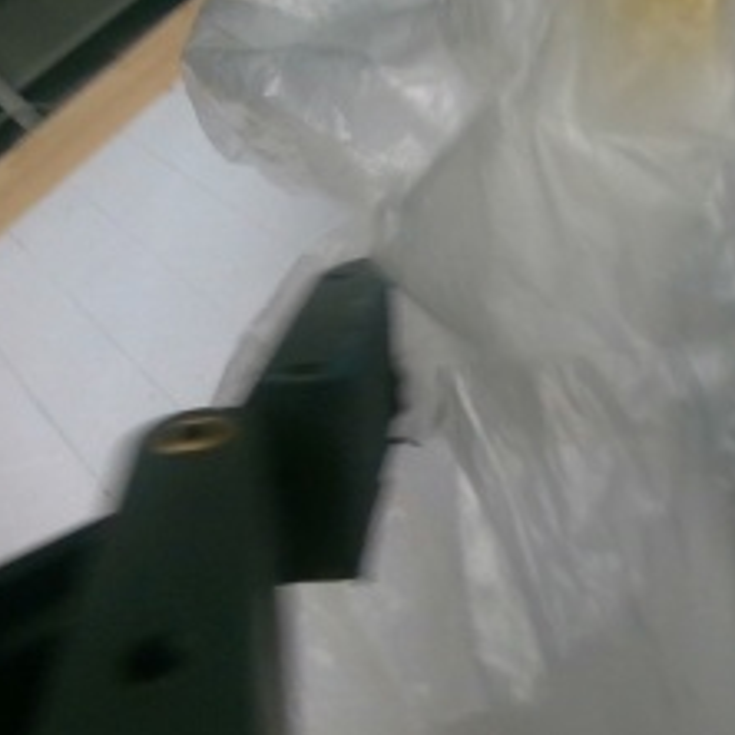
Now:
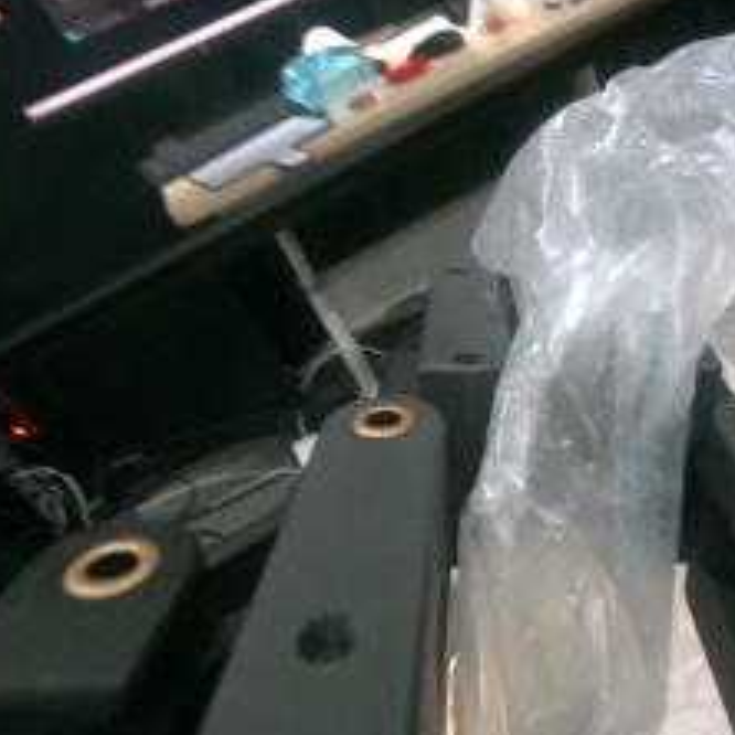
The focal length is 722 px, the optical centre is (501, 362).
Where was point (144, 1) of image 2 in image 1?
out of view
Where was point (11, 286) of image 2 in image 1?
out of view
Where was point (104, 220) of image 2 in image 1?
out of view
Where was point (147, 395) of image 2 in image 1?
out of view
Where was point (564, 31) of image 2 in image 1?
out of view
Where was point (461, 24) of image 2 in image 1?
out of view
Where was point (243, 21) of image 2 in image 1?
out of view
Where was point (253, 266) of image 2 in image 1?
out of view
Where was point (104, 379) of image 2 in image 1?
out of view
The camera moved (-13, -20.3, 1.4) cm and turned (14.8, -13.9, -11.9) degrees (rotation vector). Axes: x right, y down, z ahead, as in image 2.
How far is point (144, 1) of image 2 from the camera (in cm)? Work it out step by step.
Match in image 1: out of view, so can't triangulate
Estimated depth ≈ 116.5 cm
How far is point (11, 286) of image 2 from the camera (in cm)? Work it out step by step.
Match in image 1: out of view, so can't triangulate
Estimated depth ≈ 151.4 cm
